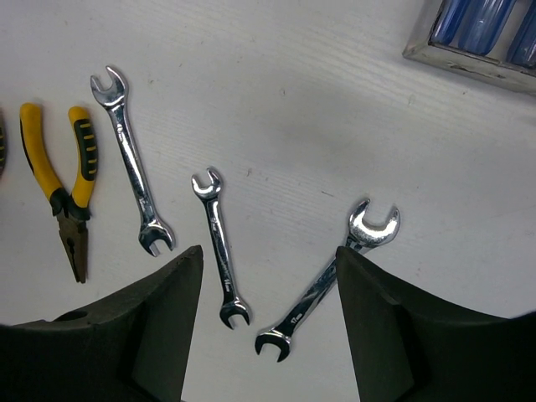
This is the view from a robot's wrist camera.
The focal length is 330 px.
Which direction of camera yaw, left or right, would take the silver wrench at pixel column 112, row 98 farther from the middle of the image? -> Right
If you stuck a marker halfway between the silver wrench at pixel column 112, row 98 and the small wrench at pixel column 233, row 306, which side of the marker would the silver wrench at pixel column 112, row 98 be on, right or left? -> Left
